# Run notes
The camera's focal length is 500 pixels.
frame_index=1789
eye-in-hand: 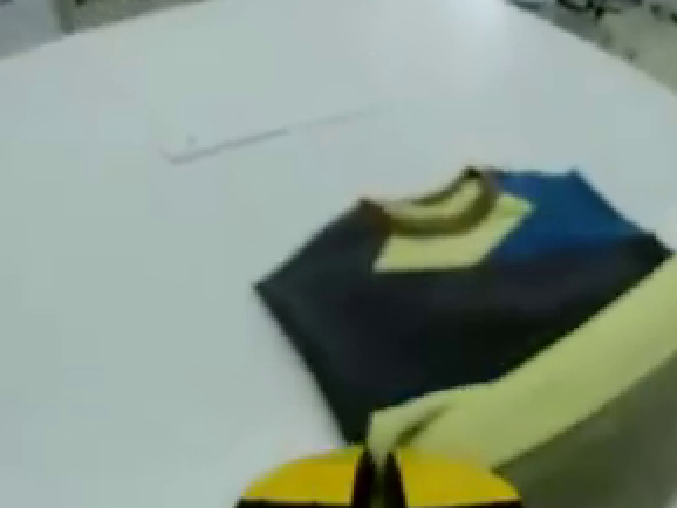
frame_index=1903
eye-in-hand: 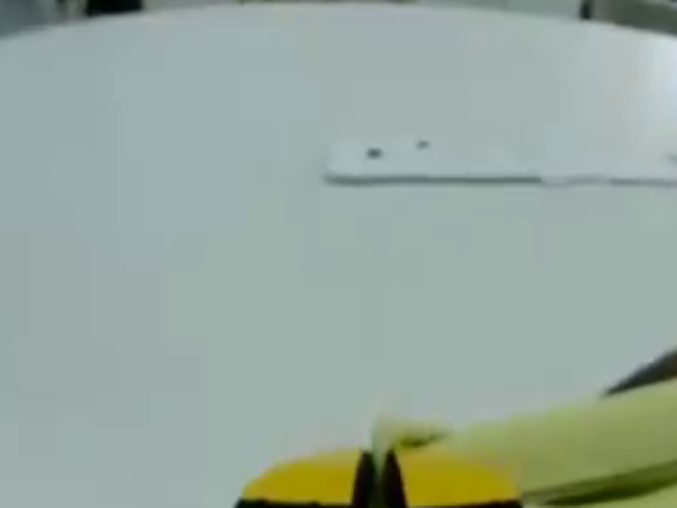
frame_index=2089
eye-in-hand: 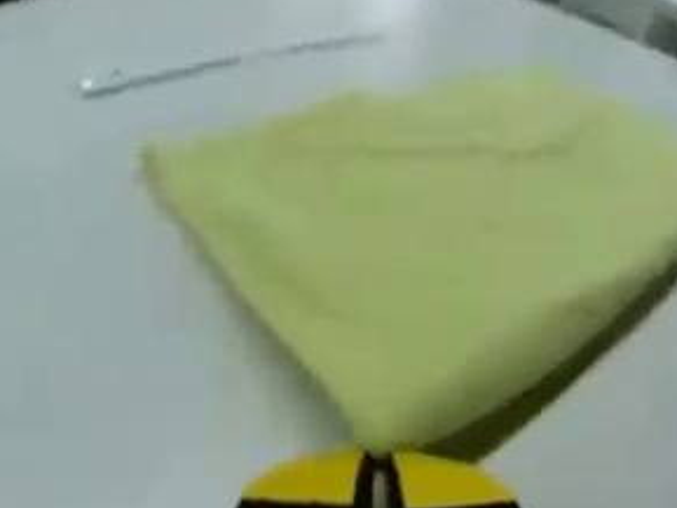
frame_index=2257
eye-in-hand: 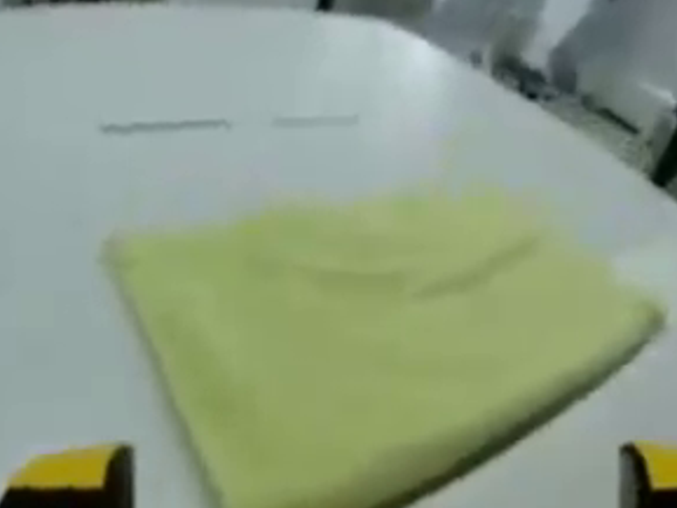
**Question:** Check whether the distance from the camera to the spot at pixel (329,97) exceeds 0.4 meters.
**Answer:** Yes

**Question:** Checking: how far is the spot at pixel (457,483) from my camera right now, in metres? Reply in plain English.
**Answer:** The spot at pixel (457,483) sits 0.219 meters from the camera.

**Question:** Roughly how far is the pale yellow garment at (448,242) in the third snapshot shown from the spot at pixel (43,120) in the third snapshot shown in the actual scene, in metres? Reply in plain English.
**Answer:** Going straight from the pale yellow garment at (448,242) in the third snapshot shown to the spot at pixel (43,120) in the third snapshot shown covers 0.289 meters.

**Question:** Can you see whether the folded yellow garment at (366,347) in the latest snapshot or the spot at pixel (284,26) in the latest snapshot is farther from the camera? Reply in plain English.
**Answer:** Between the folded yellow garment at (366,347) in the latest snapshot and the spot at pixel (284,26) in the latest snapshot, the greater distance from the camera belongs to the spot at pixel (284,26) in the latest snapshot.

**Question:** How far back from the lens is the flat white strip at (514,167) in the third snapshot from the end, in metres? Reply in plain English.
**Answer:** The flat white strip at (514,167) in the third snapshot from the end is at a depth of 0.286 meters.

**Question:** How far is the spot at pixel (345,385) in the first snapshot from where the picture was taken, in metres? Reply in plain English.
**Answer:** In camera coordinates, the spot at pixel (345,385) in the first snapshot has a depth of 0.298 meters.

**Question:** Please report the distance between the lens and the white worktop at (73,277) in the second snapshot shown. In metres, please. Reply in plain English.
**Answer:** The estimated depth of the white worktop at (73,277) in the second snapshot shown from the camera is 0.207 meters.

